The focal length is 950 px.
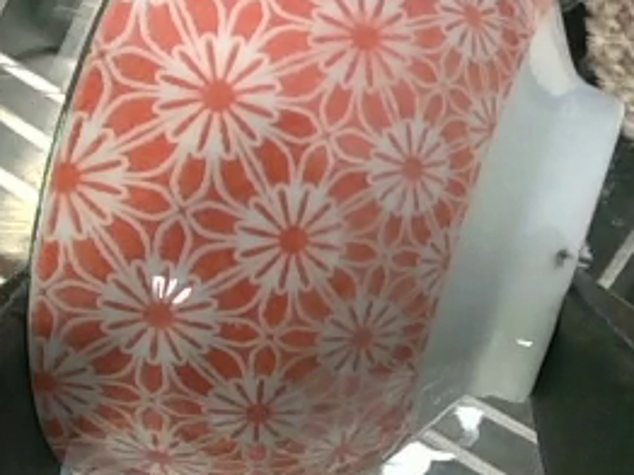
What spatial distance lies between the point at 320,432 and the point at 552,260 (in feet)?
0.121

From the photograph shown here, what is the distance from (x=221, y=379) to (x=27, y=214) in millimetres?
269

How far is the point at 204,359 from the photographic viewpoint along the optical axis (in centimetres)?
10.2

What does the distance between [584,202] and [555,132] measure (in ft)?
0.033

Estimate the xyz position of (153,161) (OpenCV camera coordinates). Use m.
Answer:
(-0.018, -0.008, 0.103)

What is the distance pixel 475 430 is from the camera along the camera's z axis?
0.083 meters

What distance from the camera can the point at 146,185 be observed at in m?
0.104

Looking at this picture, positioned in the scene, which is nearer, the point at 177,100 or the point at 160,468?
the point at 160,468

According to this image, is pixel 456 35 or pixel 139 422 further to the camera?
pixel 456 35

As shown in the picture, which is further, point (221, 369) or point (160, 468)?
point (221, 369)

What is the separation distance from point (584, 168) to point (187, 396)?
0.064 m

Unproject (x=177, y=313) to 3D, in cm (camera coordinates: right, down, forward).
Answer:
(-1.6, 0.8, 10.8)

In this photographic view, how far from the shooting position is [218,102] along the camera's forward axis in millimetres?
103

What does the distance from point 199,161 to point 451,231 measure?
0.104 ft

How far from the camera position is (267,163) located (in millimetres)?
105

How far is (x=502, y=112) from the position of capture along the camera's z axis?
118mm

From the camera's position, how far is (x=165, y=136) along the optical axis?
0.103 metres

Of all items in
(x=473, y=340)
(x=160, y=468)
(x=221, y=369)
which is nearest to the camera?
(x=160, y=468)

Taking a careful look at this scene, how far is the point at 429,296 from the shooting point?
0.376 feet

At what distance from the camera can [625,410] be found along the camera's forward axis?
3.86 inches

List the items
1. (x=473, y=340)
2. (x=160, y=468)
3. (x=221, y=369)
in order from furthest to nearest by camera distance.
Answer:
(x=473, y=340)
(x=221, y=369)
(x=160, y=468)

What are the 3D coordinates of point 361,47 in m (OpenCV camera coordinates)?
(0.005, -0.022, 0.107)
